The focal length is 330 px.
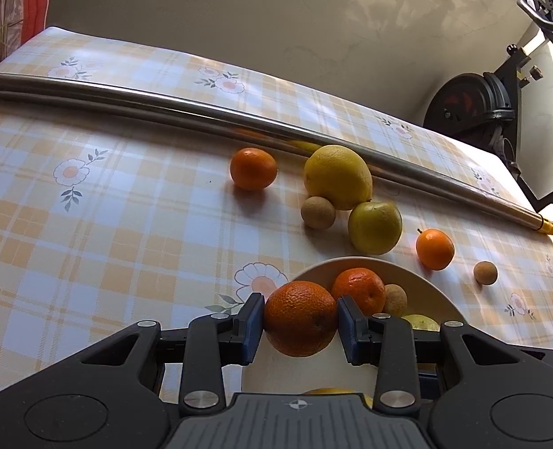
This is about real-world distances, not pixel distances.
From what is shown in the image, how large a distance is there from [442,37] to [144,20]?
133.5 cm

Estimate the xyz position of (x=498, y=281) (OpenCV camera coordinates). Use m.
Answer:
(0.261, 0.069, 0.326)

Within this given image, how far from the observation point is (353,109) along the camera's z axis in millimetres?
470

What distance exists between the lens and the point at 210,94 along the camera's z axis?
0.365 metres

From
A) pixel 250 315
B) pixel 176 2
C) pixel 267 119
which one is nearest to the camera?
pixel 250 315

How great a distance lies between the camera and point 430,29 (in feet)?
3.907

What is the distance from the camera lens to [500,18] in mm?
1090

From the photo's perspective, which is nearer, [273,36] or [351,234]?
[351,234]

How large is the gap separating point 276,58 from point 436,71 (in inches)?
30.63

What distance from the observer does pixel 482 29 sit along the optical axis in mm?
1151

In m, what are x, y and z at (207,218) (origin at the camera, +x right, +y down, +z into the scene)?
(-0.053, -0.004, 0.251)

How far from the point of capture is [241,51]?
1301 millimetres

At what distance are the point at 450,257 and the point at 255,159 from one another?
201mm

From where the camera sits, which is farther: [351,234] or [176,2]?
[176,2]

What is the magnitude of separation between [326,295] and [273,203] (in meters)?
0.155

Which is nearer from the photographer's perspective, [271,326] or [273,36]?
[271,326]

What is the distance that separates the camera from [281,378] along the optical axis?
0.612ft

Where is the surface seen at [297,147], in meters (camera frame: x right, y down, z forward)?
(0.021, -0.076, 0.323)

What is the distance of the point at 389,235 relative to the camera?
0.259 m

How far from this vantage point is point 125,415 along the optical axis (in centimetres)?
5.4

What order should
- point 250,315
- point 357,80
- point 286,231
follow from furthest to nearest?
point 357,80 > point 286,231 > point 250,315

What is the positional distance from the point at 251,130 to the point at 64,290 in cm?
21.6

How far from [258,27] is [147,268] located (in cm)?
132.3
